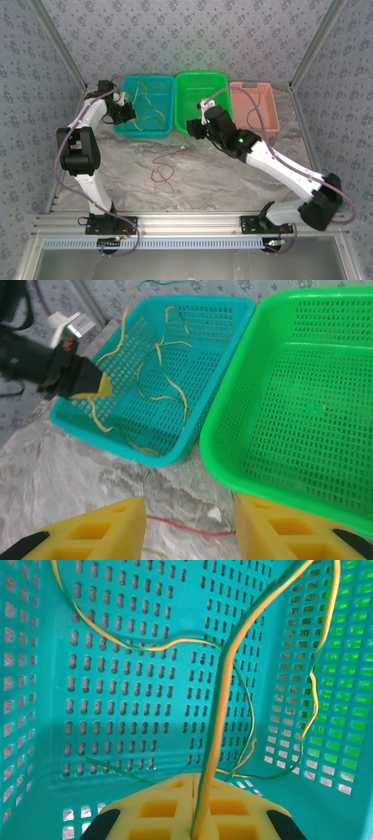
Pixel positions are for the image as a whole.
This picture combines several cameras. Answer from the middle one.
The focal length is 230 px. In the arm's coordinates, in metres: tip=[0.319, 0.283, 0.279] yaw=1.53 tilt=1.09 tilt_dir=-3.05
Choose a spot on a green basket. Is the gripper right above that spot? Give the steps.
Green basket: pixel (303, 397)
Going straight down, the gripper lands at: (241, 559)
Offset right in the picture: about 0.143 m
Offset up in the picture: about 0.234 m
Picture right, in the arm's axes = (cos(yaw), sin(yaw)) = (cos(1.53), sin(1.53)) = (0.041, 0.999)
Picture up, in the arm's axes = (-sin(yaw), cos(yaw)) = (-0.999, 0.041)
Move = offset right * picture right + offset up * picture up = 0.143 * (0.041, 0.999) + 0.234 * (-0.999, 0.041) = (-0.228, 0.152) m
Goal = tip + move = (0.319, 0.283) + (-0.228, 0.152) = (0.091, 0.435) m
Distance to move = sqrt((-0.228)^2 + 0.152^2) = 0.274 m
Lined up (within 0.02 m)? 0.274 >= 0.02, so no
